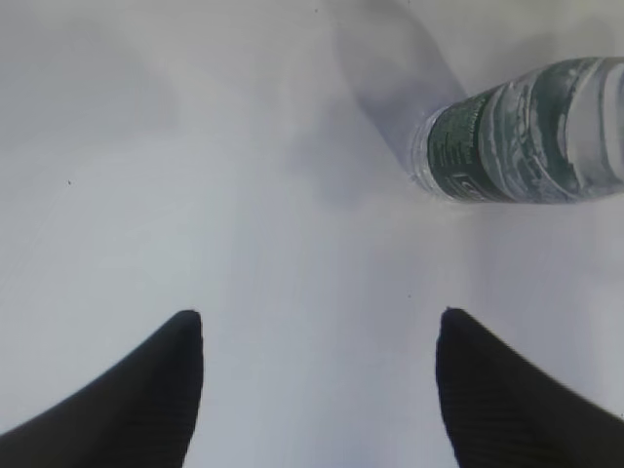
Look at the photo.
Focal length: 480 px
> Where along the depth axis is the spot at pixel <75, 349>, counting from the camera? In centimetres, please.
Depth: 25.6 cm.
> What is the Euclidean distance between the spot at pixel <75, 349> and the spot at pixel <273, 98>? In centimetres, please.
About 17.2 cm apart.
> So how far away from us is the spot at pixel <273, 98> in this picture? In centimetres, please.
Estimated at 27.0 cm.
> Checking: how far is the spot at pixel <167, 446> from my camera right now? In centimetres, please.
Maybe 9.5 cm.
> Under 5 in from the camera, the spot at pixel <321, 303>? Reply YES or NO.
NO
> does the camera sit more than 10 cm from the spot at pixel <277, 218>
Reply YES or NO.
YES
